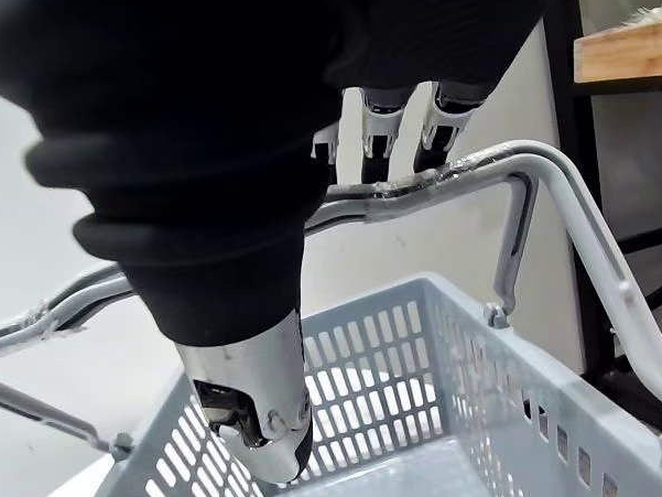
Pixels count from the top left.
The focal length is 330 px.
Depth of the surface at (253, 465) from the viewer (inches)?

Depth: 5.2 in.

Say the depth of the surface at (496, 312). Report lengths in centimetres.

Around 21.4 cm.

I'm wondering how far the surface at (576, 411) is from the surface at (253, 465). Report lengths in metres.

Looks like 0.142 m.

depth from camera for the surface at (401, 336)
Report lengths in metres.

About 0.332 m.

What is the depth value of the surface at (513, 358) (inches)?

I'd estimate 7.4 in.

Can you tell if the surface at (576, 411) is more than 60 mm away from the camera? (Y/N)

Y

